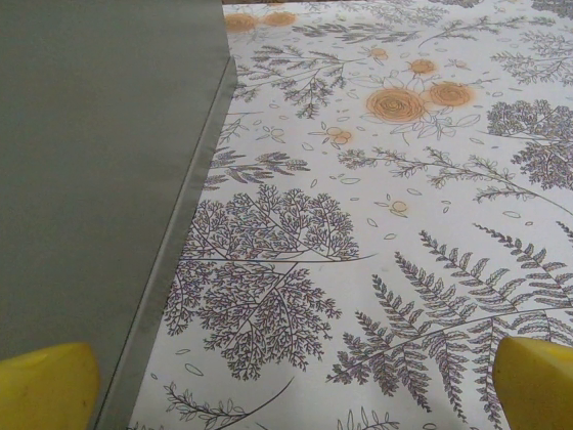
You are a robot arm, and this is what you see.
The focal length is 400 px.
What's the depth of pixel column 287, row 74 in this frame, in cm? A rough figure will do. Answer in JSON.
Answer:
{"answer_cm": 31}
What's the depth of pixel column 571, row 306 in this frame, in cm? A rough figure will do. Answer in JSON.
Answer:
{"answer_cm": 18}
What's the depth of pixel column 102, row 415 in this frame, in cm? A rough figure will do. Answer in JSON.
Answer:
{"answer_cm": 14}
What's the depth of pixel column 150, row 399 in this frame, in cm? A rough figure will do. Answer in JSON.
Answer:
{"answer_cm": 16}
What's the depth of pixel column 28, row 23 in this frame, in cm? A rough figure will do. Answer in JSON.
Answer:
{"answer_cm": 10}
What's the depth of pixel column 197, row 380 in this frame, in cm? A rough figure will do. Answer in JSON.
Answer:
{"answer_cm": 16}
